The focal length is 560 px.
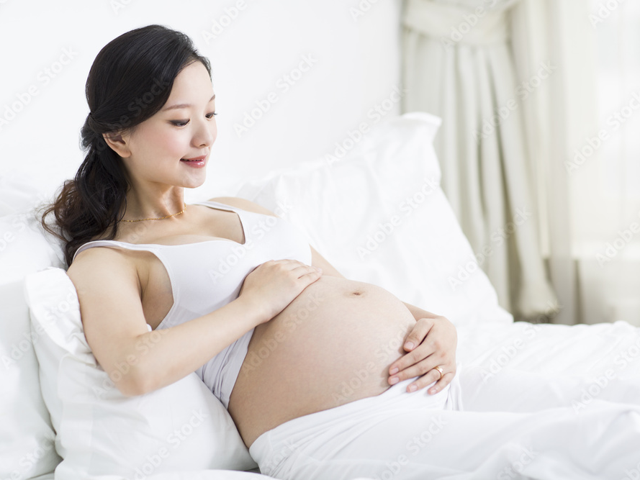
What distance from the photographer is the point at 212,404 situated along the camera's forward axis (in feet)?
3.10

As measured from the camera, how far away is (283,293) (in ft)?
3.24

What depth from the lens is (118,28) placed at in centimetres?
154

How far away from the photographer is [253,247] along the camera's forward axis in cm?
112

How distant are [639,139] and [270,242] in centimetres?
153

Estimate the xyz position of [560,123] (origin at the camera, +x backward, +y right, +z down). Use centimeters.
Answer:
(-224, 95, -46)

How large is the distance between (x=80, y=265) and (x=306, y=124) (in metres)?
1.32

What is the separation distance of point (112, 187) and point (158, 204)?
0.10 metres

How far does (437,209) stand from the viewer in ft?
5.67

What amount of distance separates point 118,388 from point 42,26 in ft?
3.33

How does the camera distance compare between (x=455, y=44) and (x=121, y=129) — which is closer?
(x=121, y=129)

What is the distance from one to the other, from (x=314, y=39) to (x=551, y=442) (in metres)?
1.77

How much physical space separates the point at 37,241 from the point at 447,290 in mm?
1069

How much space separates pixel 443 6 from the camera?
2.38 meters

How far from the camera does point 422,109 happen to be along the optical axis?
253 centimetres

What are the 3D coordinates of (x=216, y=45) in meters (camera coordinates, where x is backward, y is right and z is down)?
(-1.81, -0.33, -0.62)

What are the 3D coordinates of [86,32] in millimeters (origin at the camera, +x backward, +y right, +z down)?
(-1474, -613, -546)

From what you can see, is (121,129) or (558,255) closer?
(121,129)

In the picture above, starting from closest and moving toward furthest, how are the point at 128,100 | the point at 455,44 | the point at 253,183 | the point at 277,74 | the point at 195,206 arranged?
the point at 128,100, the point at 195,206, the point at 253,183, the point at 277,74, the point at 455,44

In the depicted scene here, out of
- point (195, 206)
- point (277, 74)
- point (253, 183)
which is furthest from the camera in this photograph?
point (277, 74)

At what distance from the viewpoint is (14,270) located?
939 millimetres

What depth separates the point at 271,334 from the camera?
3.20 feet

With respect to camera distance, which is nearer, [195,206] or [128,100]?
[128,100]
